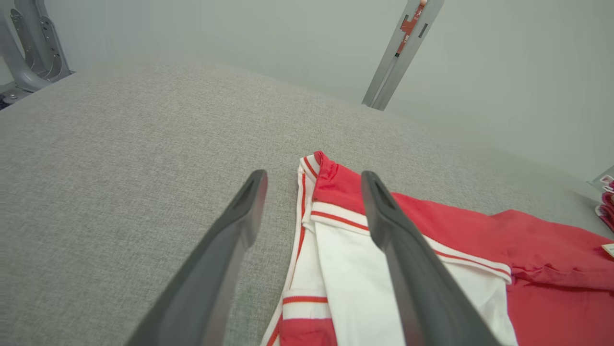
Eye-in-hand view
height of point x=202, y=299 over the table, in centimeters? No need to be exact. approx. 11 cm
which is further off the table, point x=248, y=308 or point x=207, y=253 point x=207, y=253
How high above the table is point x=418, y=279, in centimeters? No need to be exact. approx. 12 cm
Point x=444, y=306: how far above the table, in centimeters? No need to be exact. approx. 12 cm
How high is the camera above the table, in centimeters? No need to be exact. approx. 18 cm
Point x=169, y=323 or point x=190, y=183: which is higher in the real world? point x=169, y=323
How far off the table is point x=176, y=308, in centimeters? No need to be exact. approx. 11 cm
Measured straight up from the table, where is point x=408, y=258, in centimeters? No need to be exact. approx. 12 cm
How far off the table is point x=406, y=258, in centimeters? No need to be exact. approx. 12 cm
